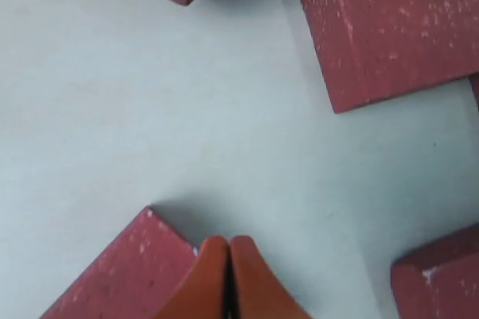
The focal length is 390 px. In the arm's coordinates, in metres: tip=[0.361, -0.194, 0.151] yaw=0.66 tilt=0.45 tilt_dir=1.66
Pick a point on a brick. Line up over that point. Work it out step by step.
Brick: pixel (386, 44)
Where the gripper would land: (169, 212)
Offset right in the image ≈ 0.138 m
Offset up in the image ≈ 0.114 m
Image right, in the arm's axes = (cos(yaw), sin(yaw)) = (cos(0.66), sin(0.66)) = (0.790, 0.613)
Image up, in the arm's axes = (-sin(yaw), cos(yaw)) = (-0.613, 0.790)
Move = offset right × image right + offset up × image up = 0.138 × (0.790, 0.613) + 0.114 × (-0.613, 0.790) = (0.039, 0.175) m
Target = tip + move = (0.361, -0.194) + (0.039, 0.175) = (0.400, -0.019) m
Length of the move = √(0.039² + 0.175²) = 0.179 m
Lined up before the move (within 0.02 m)? 0.179 ≥ 0.02, so no
